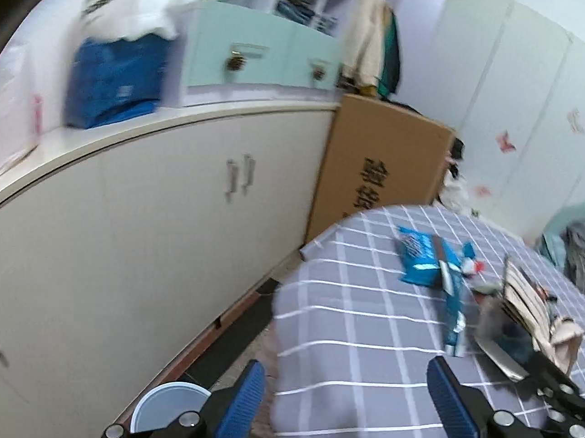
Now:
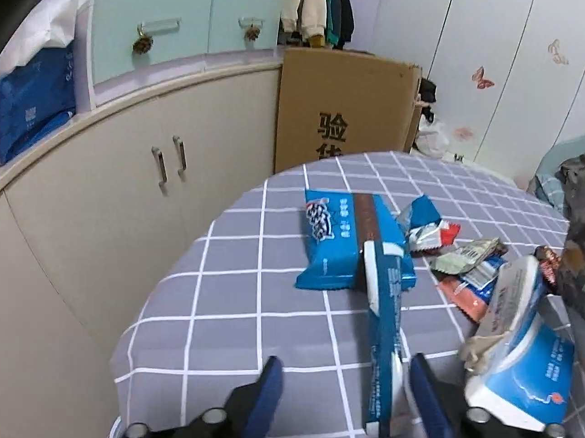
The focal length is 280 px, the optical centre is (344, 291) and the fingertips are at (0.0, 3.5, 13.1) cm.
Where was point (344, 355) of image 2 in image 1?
[430, 316]
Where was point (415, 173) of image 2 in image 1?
[455, 226]
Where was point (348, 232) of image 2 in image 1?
[431, 255]
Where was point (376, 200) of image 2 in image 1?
[442, 241]
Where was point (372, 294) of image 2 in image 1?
[448, 287]
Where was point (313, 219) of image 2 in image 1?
[409, 245]
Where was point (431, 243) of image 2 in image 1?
[469, 270]
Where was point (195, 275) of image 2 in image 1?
[337, 262]
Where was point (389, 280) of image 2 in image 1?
[455, 280]
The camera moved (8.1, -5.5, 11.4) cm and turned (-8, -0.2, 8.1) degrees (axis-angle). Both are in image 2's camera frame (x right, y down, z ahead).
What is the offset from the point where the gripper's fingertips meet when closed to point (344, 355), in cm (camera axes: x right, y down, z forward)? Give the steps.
Same point in image 1: (430, 316)
Lens distortion: small
Corrected for the turn = (430, 316) rotated by (8, 0.2, -8.1) degrees = (431, 265)
Disparity in y = 265 − 355 = -90 px
Pixels from centre = 265 − 291 = -26 px
Depth = (focal length × move down − pixels from centre × move ahead) ÷ disparity = (280 × (-5.5) − (-26) × 11.4) ÷ (-90) = (-1540 − (-296.4)) ÷ (-90) = -1243.6 ÷ (-90) = 13.8 cm
Right of the camera = (x − centre x) × depth ÷ focal length = (344 − 344) × 13.8 ÷ 280 = 0.0 cm
Down from the camera = (y − centre y) × depth ÷ focal length = (355 − 291) × 13.8 ÷ 280 = 3.2 cm
Offset = (right, down, depth) − fingertips = (0.0, 3.2, 13.8) − (0.0, 3.5, 13.1) = (0.0, -0.3, 0.7) cm
Between the fingers? maybe
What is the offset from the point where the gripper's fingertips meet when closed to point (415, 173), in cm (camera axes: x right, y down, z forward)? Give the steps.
Same point in image 1: (455, 226)
Lens distortion: too large to triangulate
Depth by eye ≈ 30.3 cm
Right of the camera ≈ 8.4 cm
Down from the camera ≈ -13.9 cm
Offset = (right, down, depth) − fingertips = (8.4, -13.9, 30.3) − (0.0, 3.5, 13.1) = (8.4, -17.4, 17.2) cm
Between the fingers? no
